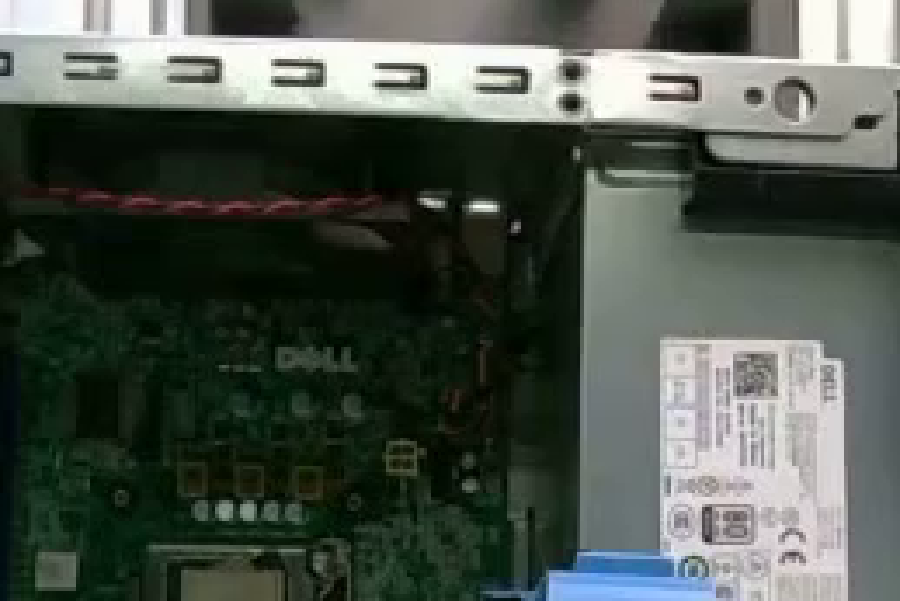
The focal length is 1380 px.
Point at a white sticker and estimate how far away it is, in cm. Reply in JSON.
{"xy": [748, 408], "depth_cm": 31.3}
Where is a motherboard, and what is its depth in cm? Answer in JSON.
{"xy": [123, 526], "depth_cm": 43.9}
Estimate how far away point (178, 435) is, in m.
0.442
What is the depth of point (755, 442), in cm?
31.2
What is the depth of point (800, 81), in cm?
30.3
